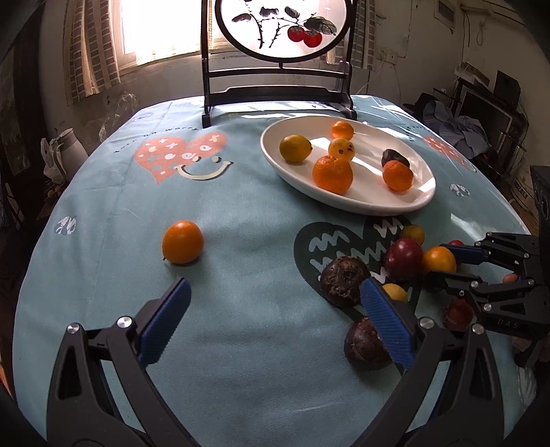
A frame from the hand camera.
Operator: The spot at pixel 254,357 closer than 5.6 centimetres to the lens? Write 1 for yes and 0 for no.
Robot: 0
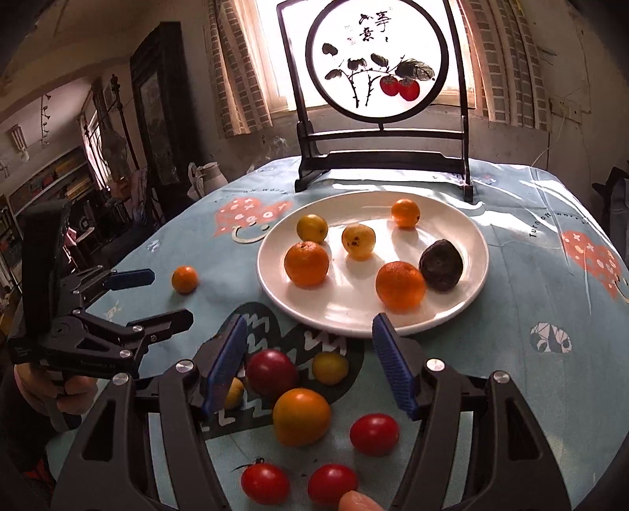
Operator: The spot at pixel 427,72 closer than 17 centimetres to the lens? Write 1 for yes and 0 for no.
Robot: 0
